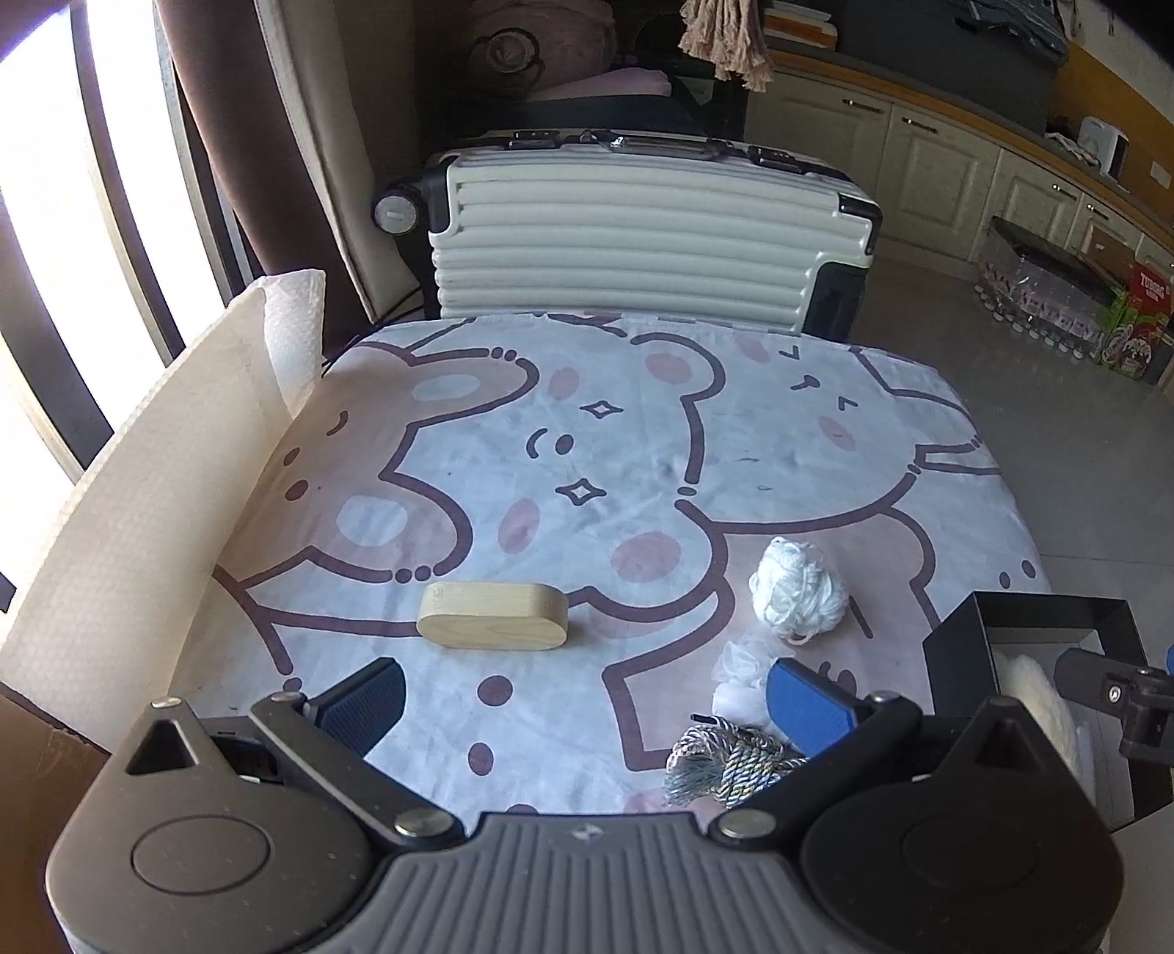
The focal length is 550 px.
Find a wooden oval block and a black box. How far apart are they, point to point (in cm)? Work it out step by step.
Wooden oval block: pixel (494, 615), depth ≈ 30.6 cm
Black box: pixel (1043, 632), depth ≈ 31.2 cm
Offset across the image ≈ 41.2 cm
Depth offset = 31.2 - 30.6 = 0.6 cm
Total distance = √(offset across the image² + depth offset²) = √(41.2² + 0.6²) = 41.2 cm
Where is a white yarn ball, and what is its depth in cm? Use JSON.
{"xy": [798, 599], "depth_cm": 31.1}
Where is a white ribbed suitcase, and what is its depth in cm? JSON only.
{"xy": [646, 228], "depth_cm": 48.6}
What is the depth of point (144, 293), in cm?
35.3
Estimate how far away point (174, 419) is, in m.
0.316
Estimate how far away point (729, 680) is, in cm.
29.5
